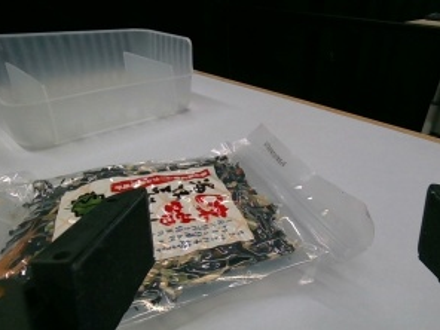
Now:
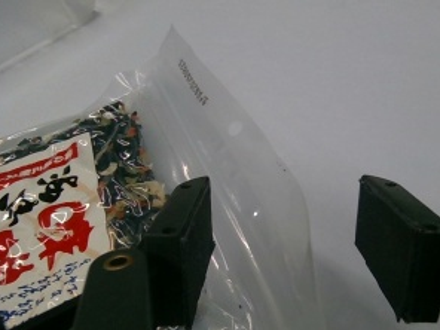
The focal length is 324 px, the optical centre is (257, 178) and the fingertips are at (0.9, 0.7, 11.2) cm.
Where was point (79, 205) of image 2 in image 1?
[220, 197]
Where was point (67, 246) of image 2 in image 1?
[215, 213]
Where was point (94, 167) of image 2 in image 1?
[222, 182]
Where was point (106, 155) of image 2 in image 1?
[226, 178]
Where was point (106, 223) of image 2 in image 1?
[236, 207]
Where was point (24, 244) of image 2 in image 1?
[187, 209]
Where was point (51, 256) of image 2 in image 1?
[206, 216]
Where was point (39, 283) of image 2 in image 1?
[202, 226]
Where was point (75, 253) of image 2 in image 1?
[220, 217]
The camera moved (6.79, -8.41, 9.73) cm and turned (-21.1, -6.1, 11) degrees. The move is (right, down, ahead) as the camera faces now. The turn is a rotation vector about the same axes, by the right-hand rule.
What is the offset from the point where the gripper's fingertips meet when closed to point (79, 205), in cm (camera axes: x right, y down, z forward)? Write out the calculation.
In image 1: (220, 197)
Lens distortion: small
Without the rotation = (220, 197) rotated by (21.1, 6.1, -11) degrees = (247, 79)
Disparity in x = 247 - 79 = 168 px
Pixels from centre = 247 - 257 = -10 px
Depth = (focal length * move right - pixels from centre * move ahead) / disparity = (324 * 6.79 - (-10) * 9.73) / 168 = (2199.96 - (-97.3)) / 168 = 2297.26 / 168 = 13.7 cm
Right of the camera = (x - centre x) * depth / focal length = (79 - 257) * 13.7 / 324 = -7.5 cm
Down from the camera = (y - centre y) * depth / focal length = (205 - 178) * 13.7 / 324 = 1.1 cm
Offset = (right, down, depth) - fingertips = (-7.5, 1.1, 13.7) - (0.9, 0.7, 11.2) = (-8.4, 0.4, 2.5) cm
Between the fingers? no
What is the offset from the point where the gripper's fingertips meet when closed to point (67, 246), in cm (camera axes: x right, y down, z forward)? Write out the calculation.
In image 1: (215, 213)
Lens distortion: small
Without the rotation = (215, 213) rotated by (21.1, 6.1, -11) degrees = (245, 97)
Disparity in x = 245 - 67 = 178 px
Pixels from centre = 245 - 257 = -12 px
Depth = (focal length * move right - pixels from centre * move ahead) / disparity = (324 * 6.79 - (-12) * 9.73) / 178 = (2199.96 - (-116.76)) / 178 = 2316.72 / 178 = 13.0 cm
Right of the camera = (x - centre x) * depth / focal length = (67 - 257) * 13.0 / 324 = -7.6 cm
Down from the camera = (y - centre y) * depth / focal length = (246 - 178) * 13.0 / 324 = 2.7 cm
Offset = (right, down, depth) - fingertips = (-7.6, 2.7, 13.0) - (0.9, 0.7, 11.2) = (-8.5, 2.0, 1.8) cm
Between the fingers? no
